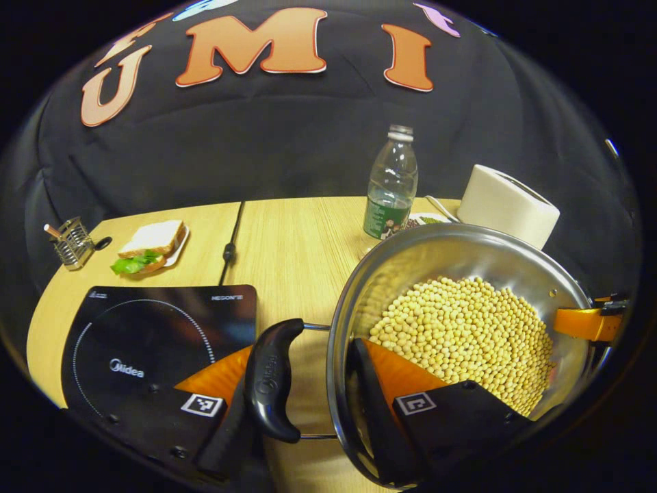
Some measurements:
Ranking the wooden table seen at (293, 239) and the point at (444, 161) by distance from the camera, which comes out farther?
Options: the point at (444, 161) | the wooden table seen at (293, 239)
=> the point at (444, 161)
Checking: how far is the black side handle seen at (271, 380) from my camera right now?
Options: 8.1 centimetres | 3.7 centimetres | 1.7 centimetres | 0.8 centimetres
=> 8.1 centimetres
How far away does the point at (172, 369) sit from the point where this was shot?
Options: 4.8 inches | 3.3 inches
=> 4.8 inches
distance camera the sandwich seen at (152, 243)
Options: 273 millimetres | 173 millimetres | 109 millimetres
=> 273 millimetres
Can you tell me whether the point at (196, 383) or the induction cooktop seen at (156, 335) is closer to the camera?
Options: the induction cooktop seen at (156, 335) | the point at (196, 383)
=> the point at (196, 383)
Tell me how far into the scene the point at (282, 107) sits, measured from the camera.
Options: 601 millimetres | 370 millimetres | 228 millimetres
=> 370 millimetres
